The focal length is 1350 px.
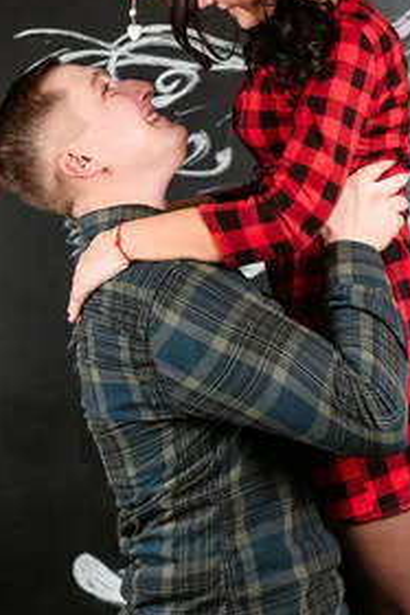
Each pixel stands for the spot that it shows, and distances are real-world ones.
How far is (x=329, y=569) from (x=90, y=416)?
40 centimetres

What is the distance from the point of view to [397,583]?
2.02 metres

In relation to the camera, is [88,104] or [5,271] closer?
[88,104]

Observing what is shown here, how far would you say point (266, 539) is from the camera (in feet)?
5.97

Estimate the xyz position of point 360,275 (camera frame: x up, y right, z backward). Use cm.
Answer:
(4, 21, -181)

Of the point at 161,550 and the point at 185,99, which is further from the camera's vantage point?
the point at 185,99

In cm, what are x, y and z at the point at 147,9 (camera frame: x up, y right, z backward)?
(67, -13, -308)

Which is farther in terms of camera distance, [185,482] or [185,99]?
[185,99]

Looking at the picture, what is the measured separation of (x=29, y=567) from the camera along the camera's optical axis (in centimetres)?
317

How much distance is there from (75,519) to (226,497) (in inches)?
54.1

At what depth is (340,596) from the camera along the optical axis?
1.91 m

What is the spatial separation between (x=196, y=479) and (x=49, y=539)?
141 cm

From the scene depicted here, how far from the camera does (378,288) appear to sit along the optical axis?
5.92ft

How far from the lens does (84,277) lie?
1856 millimetres

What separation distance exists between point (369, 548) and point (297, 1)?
814 mm

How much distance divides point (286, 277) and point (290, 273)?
1cm

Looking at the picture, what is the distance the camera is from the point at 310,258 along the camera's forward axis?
6.97ft

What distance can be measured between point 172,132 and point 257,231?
241 millimetres

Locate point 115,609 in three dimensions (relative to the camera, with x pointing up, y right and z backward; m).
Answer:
(-0.70, -0.21, -3.13)

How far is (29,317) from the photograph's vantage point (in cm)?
317

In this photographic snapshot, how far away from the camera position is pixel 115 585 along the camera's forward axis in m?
3.12
